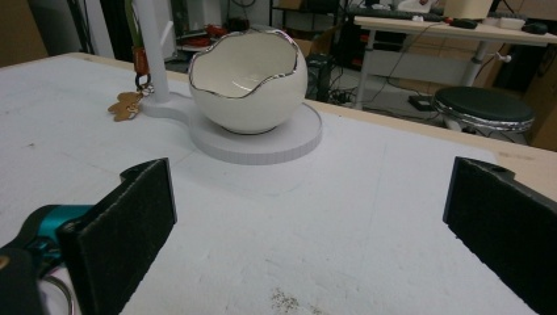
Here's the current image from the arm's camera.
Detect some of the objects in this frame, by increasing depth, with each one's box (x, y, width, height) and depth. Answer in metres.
- wooden desk: [0, 54, 557, 260], 0.240 m
- white stand: [135, 0, 187, 165], 0.329 m
- white ceramic bowl: [189, 30, 118, 104], 0.369 m
- gingerbread man keychain: [108, 92, 35, 30], 0.386 m
- black round stool: [432, 87, 101, 46], 0.930 m
- wooden desk: [355, 17, 202, 92], 1.754 m
- cardboard box: [285, 25, 57, 31], 2.422 m

